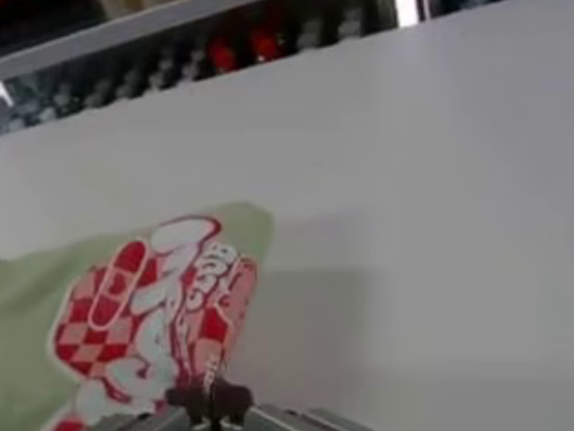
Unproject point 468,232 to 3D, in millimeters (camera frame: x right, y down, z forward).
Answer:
(79, 8, 285)

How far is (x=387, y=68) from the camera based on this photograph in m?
0.43

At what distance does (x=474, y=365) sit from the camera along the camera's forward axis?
9.00 inches

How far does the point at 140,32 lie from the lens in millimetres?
1025

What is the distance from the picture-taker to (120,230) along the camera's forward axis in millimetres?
365

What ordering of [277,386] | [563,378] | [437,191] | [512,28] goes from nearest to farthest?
[563,378]
[277,386]
[437,191]
[512,28]

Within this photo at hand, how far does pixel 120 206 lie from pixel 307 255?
5.90 inches

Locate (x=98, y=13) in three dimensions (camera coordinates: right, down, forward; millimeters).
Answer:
(-328, -348, 1042)

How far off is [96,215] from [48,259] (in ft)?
0.19

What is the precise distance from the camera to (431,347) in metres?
0.24

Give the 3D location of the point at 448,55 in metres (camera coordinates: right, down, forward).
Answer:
(0.101, -0.101, 0.420)

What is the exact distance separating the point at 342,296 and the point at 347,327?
0.063 ft

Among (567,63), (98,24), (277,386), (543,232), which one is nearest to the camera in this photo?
(277,386)

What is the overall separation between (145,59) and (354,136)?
39.52 inches

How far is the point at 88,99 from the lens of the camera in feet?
3.95

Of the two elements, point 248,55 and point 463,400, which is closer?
point 463,400

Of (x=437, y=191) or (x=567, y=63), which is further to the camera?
(x=567, y=63)

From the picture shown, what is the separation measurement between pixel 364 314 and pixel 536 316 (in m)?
0.06

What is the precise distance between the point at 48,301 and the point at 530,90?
28.6 cm

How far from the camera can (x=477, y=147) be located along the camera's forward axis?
13.10 inches

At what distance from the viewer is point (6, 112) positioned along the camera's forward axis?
4.304 feet

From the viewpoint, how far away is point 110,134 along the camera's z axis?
1.572 feet

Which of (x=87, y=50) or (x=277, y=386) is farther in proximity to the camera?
(x=87, y=50)
